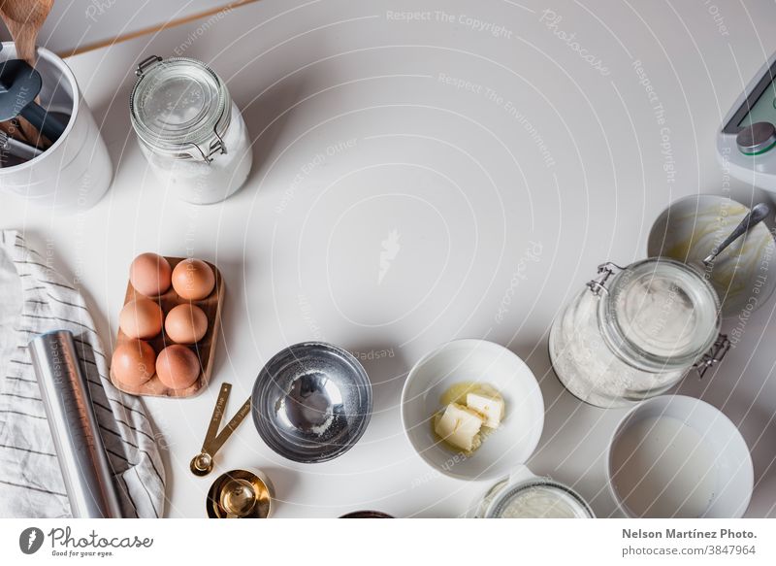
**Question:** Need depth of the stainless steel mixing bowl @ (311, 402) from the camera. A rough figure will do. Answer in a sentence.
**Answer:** I'd say 106 centimetres.

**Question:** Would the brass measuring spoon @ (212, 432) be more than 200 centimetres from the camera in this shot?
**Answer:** No.

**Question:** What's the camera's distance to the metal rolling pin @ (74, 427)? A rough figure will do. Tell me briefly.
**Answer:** About 103 centimetres.

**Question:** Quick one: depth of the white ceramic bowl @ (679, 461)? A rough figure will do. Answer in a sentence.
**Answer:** Its depth is about 103 centimetres.

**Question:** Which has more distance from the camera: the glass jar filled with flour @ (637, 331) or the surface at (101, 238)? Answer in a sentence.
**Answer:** The surface at (101, 238) is further away.

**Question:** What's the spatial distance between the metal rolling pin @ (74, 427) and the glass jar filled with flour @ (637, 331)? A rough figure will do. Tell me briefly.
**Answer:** Straight line: 55 centimetres.

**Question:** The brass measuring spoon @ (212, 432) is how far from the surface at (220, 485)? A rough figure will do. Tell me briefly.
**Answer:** 6 centimetres

